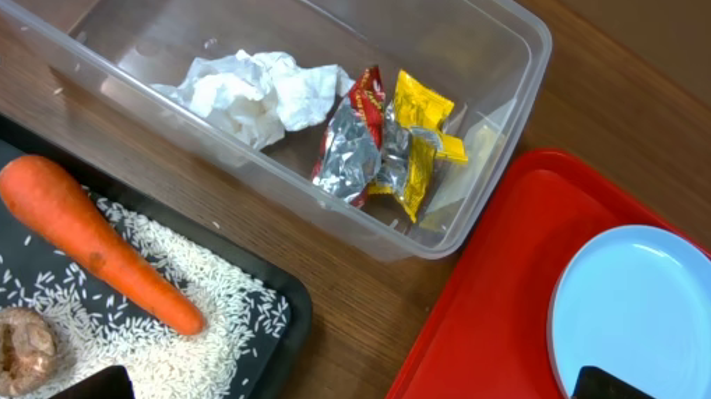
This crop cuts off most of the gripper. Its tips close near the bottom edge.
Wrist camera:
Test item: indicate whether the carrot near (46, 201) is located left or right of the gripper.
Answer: Left
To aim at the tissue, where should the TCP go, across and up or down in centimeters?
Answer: 6.0 cm to the left, 2.1 cm up
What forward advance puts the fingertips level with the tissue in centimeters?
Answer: 22.5 cm
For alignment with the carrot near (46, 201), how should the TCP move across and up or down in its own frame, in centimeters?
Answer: 18.2 cm to the left, 2.9 cm down
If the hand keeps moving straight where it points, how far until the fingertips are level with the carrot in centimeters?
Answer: 17.3 cm
